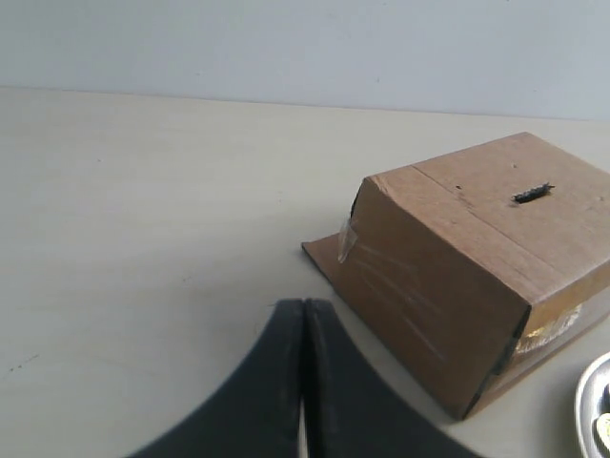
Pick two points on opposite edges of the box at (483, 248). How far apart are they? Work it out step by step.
True span ≈ 21.6 cm
Edges: (376, 333), (589, 165)
Span in the image = √((589 - 376)² + (333 - 165)²) = 271 px
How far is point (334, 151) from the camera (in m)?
0.58
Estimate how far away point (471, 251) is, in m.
0.27
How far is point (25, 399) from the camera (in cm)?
28.1
